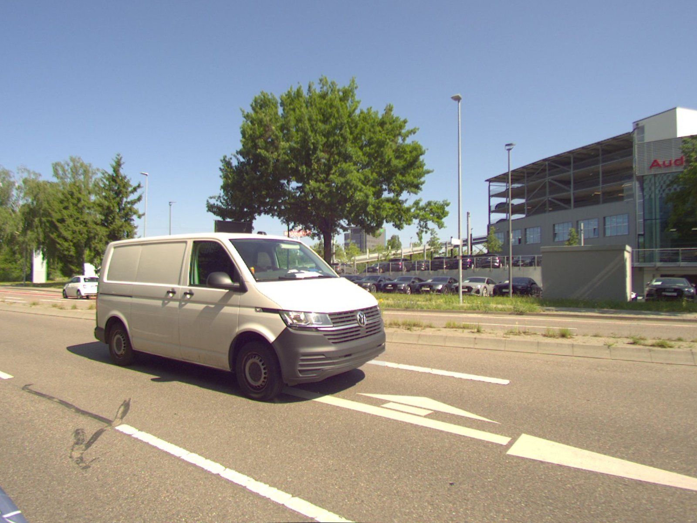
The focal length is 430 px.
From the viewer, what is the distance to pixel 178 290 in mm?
5547

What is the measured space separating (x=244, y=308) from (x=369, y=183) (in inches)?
896

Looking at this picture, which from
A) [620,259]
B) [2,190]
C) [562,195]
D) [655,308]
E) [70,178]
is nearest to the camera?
[655,308]

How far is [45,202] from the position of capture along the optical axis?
4865 centimetres

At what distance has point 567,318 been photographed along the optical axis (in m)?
16.4

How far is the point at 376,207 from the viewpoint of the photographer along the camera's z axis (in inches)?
903

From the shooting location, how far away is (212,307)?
514cm

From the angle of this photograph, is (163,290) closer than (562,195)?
Yes

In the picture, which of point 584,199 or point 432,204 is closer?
point 432,204

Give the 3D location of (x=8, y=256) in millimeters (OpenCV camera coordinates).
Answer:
(-55034, -787, 67052)

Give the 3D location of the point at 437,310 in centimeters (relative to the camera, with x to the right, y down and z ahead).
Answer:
(376, 202, 1875)

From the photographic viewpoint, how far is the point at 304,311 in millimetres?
5954

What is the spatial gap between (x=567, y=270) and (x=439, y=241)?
34.5 metres

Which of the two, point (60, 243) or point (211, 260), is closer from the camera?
point (211, 260)

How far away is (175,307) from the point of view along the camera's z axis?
18.0 feet

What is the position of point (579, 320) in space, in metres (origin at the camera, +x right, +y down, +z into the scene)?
(7.83, 1.95, 15.35)

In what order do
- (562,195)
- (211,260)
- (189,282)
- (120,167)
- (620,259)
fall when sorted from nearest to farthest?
(189,282), (211,260), (620,259), (120,167), (562,195)

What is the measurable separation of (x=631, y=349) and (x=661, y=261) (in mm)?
31484

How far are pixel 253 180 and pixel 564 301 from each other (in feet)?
56.3

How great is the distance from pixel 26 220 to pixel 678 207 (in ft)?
206

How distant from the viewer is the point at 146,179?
37.0 meters

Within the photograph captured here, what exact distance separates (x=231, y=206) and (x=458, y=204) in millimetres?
16049

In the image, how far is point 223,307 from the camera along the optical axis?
5072mm
